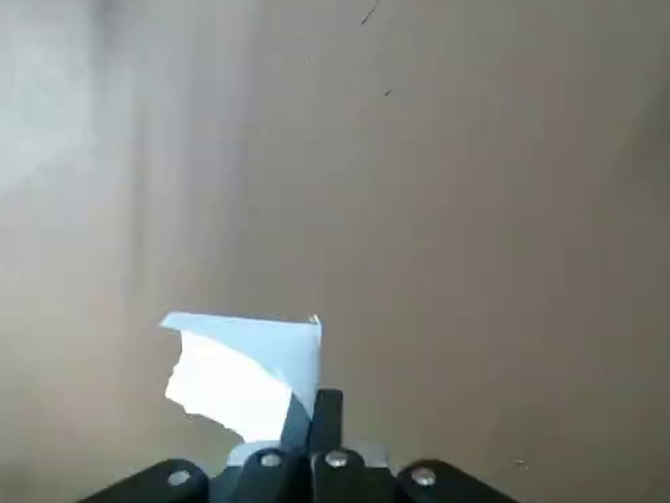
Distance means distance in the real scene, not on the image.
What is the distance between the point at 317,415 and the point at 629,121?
0.362 meters

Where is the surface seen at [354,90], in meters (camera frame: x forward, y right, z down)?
(0.396, 0.015, -0.123)

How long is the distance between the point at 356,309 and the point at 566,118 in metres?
0.239

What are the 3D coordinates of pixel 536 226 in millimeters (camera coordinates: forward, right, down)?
(429, 166, -21)

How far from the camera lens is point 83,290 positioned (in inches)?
20.42

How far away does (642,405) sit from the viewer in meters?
0.502

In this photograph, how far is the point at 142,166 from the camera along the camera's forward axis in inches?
17.64

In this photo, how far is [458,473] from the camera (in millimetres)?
105

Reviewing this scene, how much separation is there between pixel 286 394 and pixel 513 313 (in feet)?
1.148

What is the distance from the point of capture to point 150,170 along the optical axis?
0.449 m

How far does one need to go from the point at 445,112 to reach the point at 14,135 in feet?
1.190

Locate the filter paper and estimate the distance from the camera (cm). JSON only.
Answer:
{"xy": [246, 370], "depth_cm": 17.9}

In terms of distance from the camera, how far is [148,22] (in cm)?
39.2

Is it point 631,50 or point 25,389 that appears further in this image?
point 25,389

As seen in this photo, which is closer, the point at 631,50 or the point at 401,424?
the point at 631,50

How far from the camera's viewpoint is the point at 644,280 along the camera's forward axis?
44.0 centimetres

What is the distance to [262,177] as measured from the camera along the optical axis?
439 millimetres

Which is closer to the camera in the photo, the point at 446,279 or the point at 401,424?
the point at 446,279
